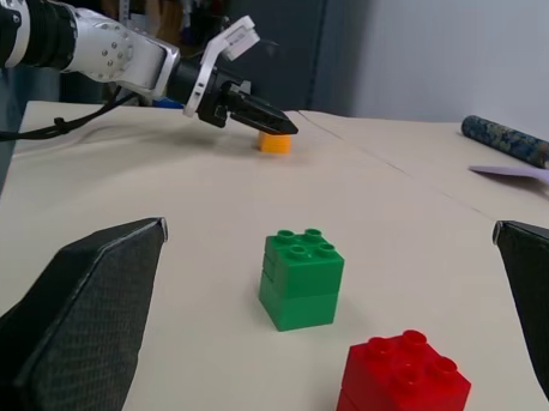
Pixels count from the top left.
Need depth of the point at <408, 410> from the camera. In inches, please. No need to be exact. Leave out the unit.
6
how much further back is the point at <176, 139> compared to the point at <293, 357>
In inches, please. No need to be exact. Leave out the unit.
12
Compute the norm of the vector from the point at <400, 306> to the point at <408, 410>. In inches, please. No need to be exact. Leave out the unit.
5
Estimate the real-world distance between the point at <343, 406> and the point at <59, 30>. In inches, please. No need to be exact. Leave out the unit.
15
